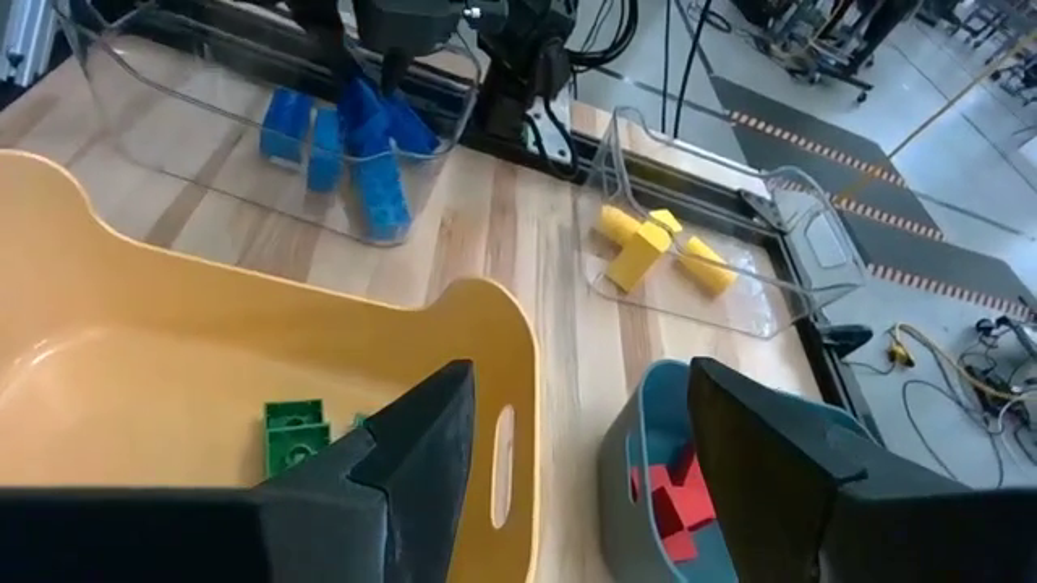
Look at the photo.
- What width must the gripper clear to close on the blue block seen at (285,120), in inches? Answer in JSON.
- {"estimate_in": 1.4}
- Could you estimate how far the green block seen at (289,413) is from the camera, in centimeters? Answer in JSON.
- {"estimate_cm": 31.4}
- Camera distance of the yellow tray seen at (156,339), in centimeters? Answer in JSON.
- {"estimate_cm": 31.2}
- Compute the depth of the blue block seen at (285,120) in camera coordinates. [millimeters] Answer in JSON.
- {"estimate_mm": 448}
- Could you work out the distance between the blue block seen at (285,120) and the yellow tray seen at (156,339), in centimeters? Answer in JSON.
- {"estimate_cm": 22.3}
